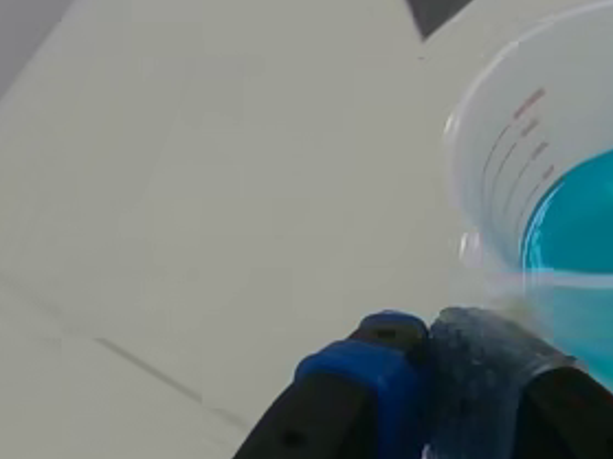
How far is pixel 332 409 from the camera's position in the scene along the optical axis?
0.10 meters

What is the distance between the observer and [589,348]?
0.24m

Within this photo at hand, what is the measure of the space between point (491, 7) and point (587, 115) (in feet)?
0.40

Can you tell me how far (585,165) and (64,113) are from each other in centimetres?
29.2

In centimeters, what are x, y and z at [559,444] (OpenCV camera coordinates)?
(2.7, 2.3, 9.1)

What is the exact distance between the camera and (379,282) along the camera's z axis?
32.4cm

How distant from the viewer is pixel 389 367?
11.0cm

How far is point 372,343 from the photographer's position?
0.385ft

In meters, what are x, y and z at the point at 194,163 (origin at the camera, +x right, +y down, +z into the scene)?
(-0.051, -0.029, 0.406)

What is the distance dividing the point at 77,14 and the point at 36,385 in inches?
9.48

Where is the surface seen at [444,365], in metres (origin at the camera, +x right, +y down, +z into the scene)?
(0.020, 0.019, 0.121)

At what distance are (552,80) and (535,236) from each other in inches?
1.95

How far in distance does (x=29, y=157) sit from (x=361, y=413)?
0.40 m

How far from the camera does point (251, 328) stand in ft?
1.11

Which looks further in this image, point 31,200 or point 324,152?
point 31,200

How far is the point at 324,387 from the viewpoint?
0.10 metres

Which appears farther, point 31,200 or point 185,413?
point 31,200

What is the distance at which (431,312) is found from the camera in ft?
1.00

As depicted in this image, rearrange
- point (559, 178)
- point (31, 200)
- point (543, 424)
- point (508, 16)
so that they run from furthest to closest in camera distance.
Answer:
1. point (31, 200)
2. point (508, 16)
3. point (559, 178)
4. point (543, 424)

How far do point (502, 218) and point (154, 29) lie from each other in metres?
0.28

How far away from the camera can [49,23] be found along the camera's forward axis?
673mm

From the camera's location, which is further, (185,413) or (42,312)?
(42,312)

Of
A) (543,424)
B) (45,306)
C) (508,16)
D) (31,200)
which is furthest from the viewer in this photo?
(31,200)
